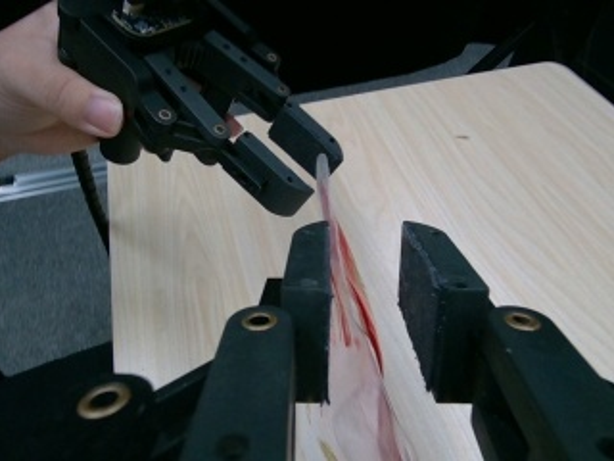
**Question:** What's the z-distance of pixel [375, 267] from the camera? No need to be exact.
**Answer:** Roughly 0.36 metres from the viewpoint.

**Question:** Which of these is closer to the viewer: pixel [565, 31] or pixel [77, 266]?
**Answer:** It looks like pixel [77, 266] is nearer.

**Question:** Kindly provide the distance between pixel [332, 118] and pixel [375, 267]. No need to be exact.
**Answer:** Somewhere around 0.21 metres.

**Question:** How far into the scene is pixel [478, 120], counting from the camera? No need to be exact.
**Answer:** That's 0.48 metres.

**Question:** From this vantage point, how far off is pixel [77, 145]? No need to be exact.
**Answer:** 0.25 metres, roughly.

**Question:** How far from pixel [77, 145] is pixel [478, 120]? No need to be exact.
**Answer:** It's about 0.41 metres.

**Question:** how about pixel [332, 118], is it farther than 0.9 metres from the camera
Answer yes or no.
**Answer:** No.

